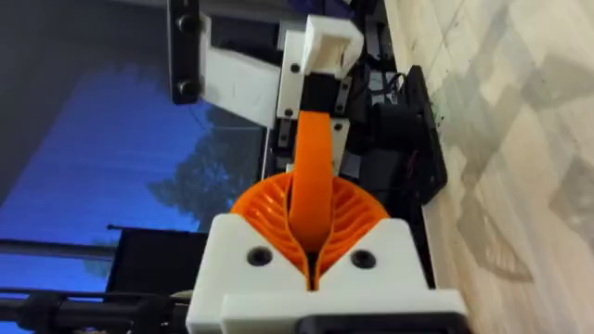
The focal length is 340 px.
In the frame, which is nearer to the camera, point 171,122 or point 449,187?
point 449,187

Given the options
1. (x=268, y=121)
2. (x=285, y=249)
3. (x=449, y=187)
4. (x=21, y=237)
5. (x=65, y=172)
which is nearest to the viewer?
(x=285, y=249)

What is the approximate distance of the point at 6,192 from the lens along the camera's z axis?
1.98 metres

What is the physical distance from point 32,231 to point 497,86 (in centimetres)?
235.9

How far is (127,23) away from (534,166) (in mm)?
3118

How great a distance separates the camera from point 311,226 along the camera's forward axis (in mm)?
127

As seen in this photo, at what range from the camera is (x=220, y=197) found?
218.9cm

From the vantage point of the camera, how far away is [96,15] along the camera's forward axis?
8.856 ft

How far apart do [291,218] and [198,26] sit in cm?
25.2

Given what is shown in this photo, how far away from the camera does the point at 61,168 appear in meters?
2.09

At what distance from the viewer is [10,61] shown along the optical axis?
93.72 inches

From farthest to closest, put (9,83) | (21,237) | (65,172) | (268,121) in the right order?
1. (9,83)
2. (65,172)
3. (21,237)
4. (268,121)

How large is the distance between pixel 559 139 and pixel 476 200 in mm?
100

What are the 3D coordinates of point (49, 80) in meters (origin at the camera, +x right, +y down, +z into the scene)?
(-1.751, -0.572, 2.360)

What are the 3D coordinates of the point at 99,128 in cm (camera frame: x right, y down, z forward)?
(-133.7, -22.5, 225.4)

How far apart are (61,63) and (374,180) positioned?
8.977 feet

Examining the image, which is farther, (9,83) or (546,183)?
(9,83)

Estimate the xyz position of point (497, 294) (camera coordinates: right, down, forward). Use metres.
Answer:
(0.162, 0.110, 0.281)

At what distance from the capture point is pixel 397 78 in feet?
1.75

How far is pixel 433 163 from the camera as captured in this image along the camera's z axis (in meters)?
0.39

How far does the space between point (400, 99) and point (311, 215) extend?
1.380 ft

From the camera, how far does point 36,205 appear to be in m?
1.97

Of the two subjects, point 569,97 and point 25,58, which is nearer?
point 569,97
